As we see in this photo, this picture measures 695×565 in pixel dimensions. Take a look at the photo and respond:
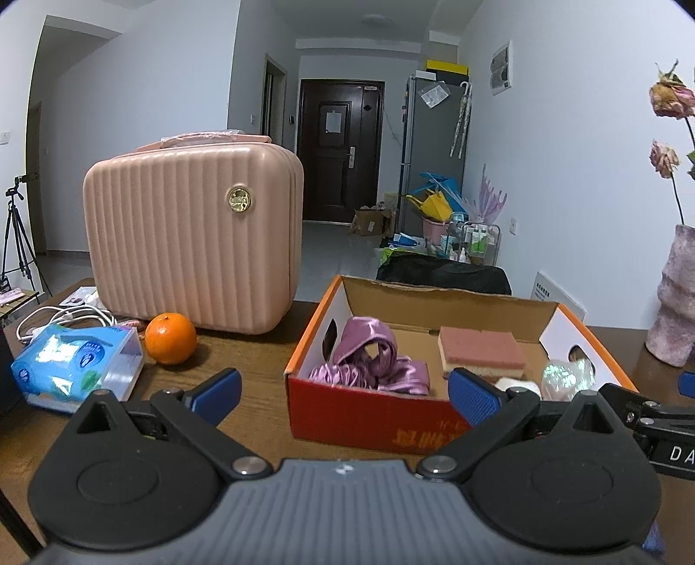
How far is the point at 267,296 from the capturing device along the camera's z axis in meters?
0.368

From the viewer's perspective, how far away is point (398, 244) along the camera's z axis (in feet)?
9.040

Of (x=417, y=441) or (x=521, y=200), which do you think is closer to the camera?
(x=417, y=441)

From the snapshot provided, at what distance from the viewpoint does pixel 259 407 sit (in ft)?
0.958

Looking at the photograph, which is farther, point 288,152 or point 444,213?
point 444,213

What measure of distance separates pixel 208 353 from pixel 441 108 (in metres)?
2.844

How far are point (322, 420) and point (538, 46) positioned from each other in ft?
6.193

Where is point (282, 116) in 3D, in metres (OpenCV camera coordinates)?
(-0.771, -2.117, 3.502)

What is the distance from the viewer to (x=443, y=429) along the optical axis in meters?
0.228

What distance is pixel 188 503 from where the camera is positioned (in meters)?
0.044

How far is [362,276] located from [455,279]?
171.8 cm

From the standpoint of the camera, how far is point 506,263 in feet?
5.559

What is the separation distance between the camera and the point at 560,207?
3.691ft

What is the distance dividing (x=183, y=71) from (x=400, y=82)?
297.1cm

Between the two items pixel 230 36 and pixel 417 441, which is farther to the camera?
pixel 230 36

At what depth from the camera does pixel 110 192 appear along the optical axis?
0.321 m

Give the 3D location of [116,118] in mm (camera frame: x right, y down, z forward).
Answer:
(-2148, -1610, 2146)

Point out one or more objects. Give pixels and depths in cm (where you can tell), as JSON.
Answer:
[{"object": "shiny white pouf", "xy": [567, 376], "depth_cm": 27.0}, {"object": "crumpled purple satin cloth", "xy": [373, 360], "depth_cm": 27.3}, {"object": "pink ribbed case", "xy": [190, 239], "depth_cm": 34.2}, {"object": "pink sponge", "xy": [482, 352], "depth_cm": 34.2}, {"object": "white soft block", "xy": [519, 384]}, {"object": "blue tissue pack", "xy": [73, 365], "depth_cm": 22.5}]
